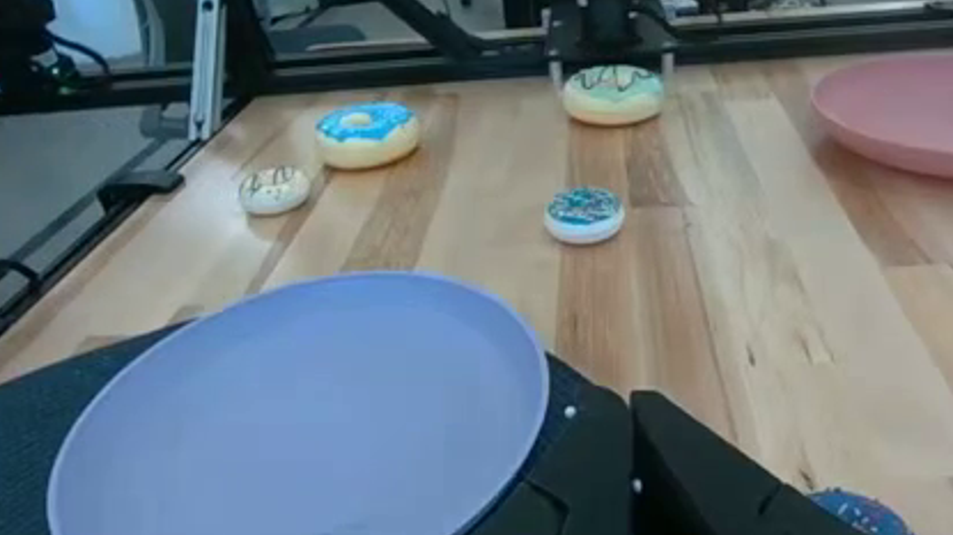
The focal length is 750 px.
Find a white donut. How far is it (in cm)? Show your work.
Position in the image: (611, 92)
Edges: (563, 95), (662, 95)
Span in the image = 662 - 563 = 99 px
Physical span ≈ 8.1 cm
Depth = focal length · physical span / span in the image = 750 · 8.1 / 99 = 61.4 cm
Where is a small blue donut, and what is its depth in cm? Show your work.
Position in the image: (373, 120)
Edges: (320, 123), (411, 118)
Span in the image = √((411 - 320)² + (123 - 118)²) = 91 px
Physical span ≈ 7.3 cm
Depth = focal length · physical span / span in the image = 750 · 7.3 / 91 = 60.2 cm
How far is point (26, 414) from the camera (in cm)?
34.8
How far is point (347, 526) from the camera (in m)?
0.272
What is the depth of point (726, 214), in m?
0.466
